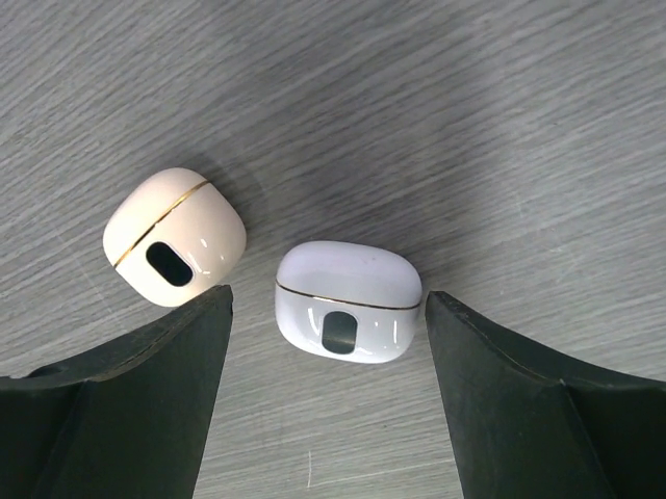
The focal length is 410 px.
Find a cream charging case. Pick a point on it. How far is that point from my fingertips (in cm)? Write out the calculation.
Where the fingertips would meet: pixel (326, 298), depth ≈ 14.9 cm
Cream charging case: pixel (174, 236), depth ≈ 14.2 cm
Ahead = object depth - fingertip depth = 14.2 - 14.9 = -0.7 cm
Right of the fingertips ≈ -5.3 cm
Down from the fingertips ≈ -2.2 cm
Total distance = sqrt(ahead^2 + right^2 + down^2) = sqrt((-0.7)^2 + (-5.3)^2 + (-2.2)^2) = 5.8 cm
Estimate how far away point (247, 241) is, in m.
0.164
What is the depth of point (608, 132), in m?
0.126
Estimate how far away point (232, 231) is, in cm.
14.5
